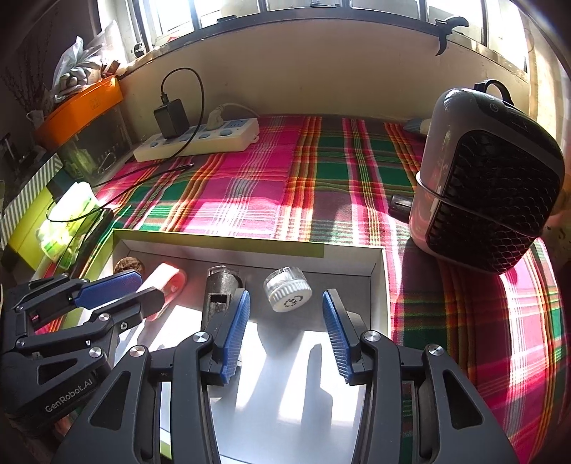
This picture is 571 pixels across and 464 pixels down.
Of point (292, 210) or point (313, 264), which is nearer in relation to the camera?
point (313, 264)

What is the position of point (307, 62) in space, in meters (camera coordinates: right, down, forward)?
(0.040, -0.306, 0.289)

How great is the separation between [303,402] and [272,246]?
0.102 meters

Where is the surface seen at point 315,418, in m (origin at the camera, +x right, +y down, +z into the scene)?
(0.019, 0.105, 0.097)

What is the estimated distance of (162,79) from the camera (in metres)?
0.333

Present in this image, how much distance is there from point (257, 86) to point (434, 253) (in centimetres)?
39.6

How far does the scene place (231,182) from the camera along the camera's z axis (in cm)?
24.3

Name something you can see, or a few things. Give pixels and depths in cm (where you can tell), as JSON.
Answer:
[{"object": "white cap", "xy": [287, 294], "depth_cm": 12.4}, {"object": "black grille", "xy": [489, 186]}]

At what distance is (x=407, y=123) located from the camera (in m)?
0.289

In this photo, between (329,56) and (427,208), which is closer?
(427,208)

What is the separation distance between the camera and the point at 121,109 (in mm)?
361

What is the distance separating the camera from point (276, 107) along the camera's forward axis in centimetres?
36.8

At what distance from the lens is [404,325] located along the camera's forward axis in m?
0.126

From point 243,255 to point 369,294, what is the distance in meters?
0.094

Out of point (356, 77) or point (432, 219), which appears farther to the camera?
point (356, 77)

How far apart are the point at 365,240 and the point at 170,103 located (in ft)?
1.200

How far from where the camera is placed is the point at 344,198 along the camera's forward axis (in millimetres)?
206

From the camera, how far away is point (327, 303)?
0.351 feet
